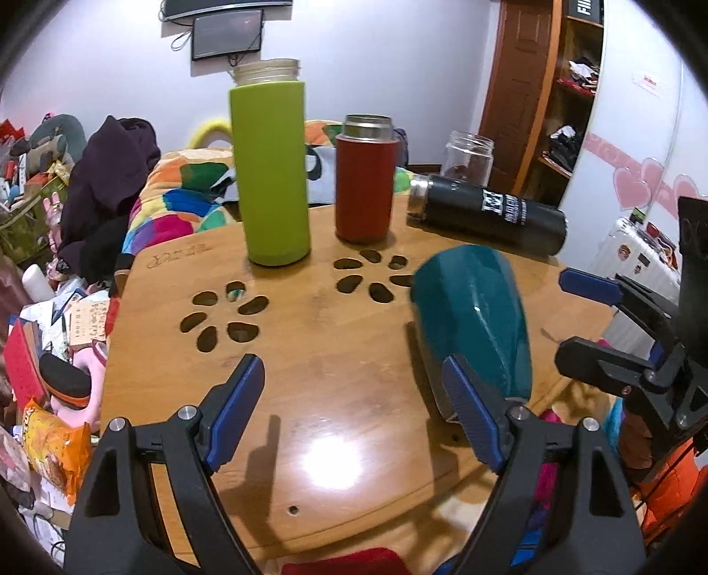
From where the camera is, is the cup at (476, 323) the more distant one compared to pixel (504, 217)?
No
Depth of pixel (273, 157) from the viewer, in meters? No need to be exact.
Pixel (273, 157) sits about 0.18 m away.
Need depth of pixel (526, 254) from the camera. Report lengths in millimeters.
About 297 mm.
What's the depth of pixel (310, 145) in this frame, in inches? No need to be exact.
The depth is 23 in.
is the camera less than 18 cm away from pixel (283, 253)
No
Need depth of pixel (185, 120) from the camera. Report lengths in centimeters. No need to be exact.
Looks like 116 cm.
